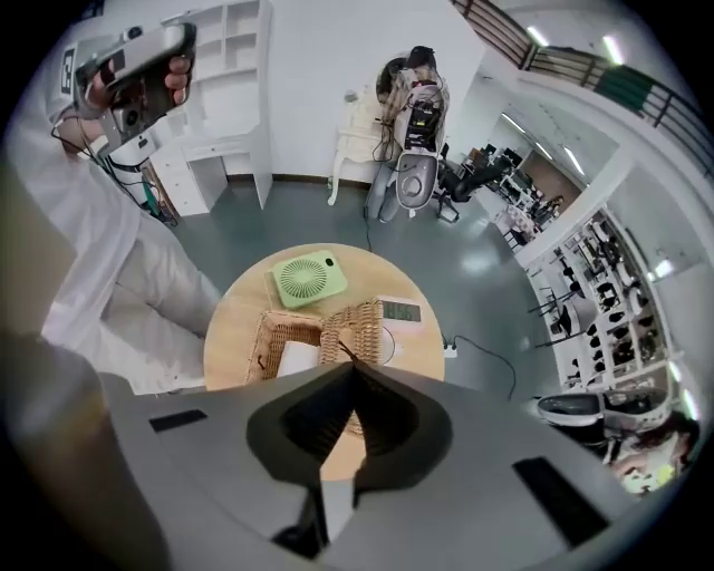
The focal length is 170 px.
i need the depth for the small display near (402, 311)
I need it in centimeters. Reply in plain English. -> Roughly 38.3 cm.
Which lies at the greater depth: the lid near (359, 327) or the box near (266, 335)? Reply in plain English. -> The box is more distant.
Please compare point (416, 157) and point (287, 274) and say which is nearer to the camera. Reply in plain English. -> Point (287, 274) is in front.
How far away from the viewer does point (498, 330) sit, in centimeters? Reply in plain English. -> Depth: 141.4 cm.
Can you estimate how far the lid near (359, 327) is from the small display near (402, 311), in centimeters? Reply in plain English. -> Just about 18.0 cm.
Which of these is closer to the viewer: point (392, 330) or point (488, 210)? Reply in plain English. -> Pretty sure it's point (392, 330).
